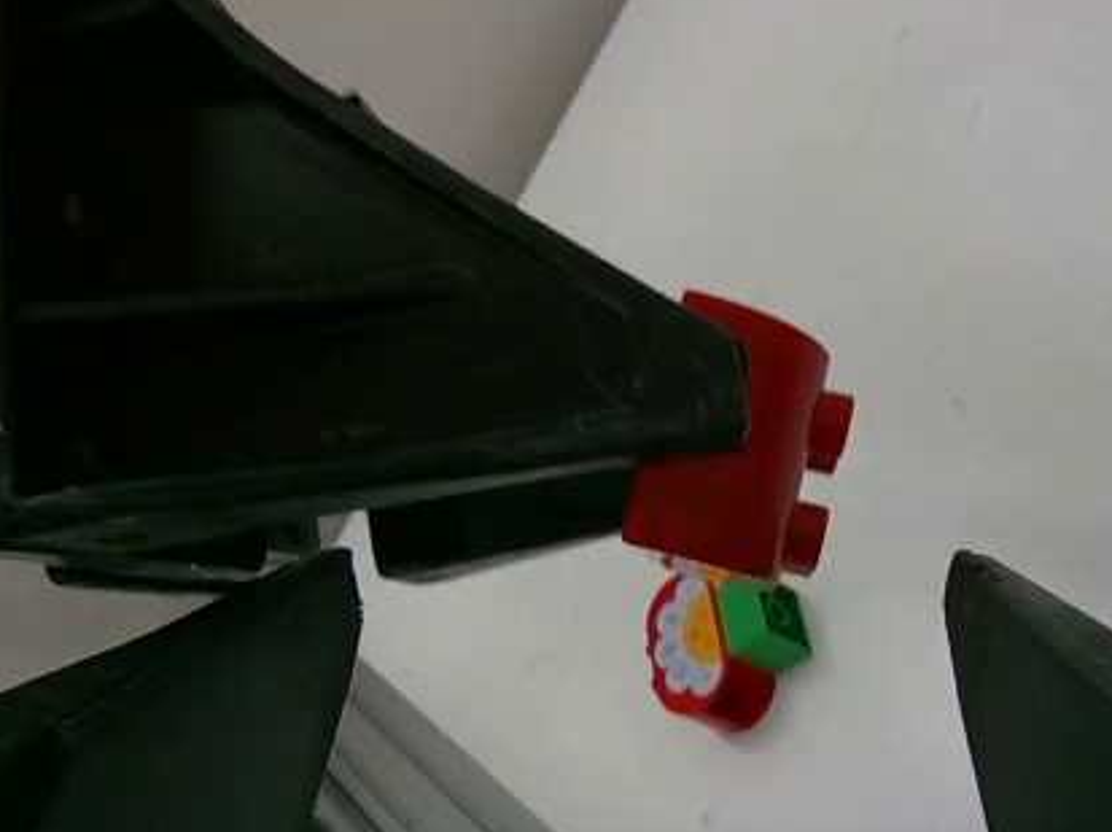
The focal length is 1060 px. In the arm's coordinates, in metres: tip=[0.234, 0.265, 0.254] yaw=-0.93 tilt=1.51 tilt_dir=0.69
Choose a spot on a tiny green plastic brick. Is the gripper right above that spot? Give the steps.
Tiny green plastic brick: at (763, 626)
Spot straight below the gripper: (647, 580)
Gap right in the picture ≈ -0.134 m (as if seen from straight overhead; perspective puts the point's pixel right of the landing spot)
Gap up in the picture ≈ 0.108 m (as if seen from straight overhead; perspective puts the point's pixel below the landing spot)
Picture right, in the arm's axes = (cos(yaw), sin(yaw)) = (cos(-0.93), sin(-0.93)) = (0.598, -0.802)
Picture up, in the arm's axes = (-sin(yaw), cos(yaw)) = (0.802, 0.598)
Move = gap right · picture right + gap up · picture up = -0.134 · (0.598, -0.802) + 0.108 · (0.802, 0.598) = (0.006, 0.172) m
New position = tip + move = (0.234, 0.265) + (0.006, 0.172) = (0.240, 0.437) m
Distance to move = √(0.006² + 0.172²) = 0.172 m
Lined up (within 0.02 m)? 0.172 ≥ 0.02, so no
